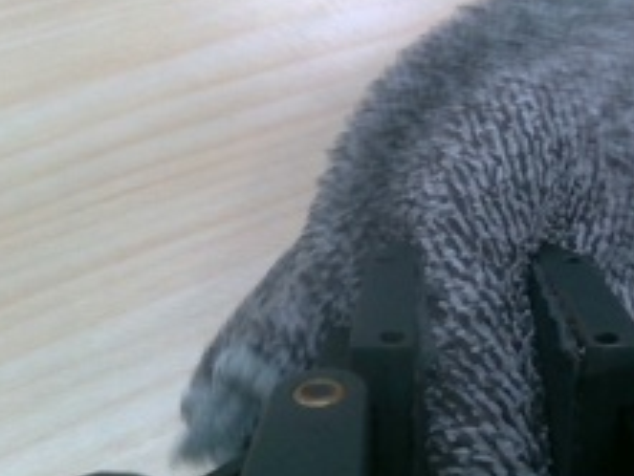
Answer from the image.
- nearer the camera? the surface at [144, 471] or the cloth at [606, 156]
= cloth at [606, 156]
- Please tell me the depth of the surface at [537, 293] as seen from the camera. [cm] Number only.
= 8.3
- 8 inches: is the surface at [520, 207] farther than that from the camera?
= no
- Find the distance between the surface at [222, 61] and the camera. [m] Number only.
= 0.167
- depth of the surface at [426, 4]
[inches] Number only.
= 6.8
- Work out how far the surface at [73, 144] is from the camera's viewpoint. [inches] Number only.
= 6.2
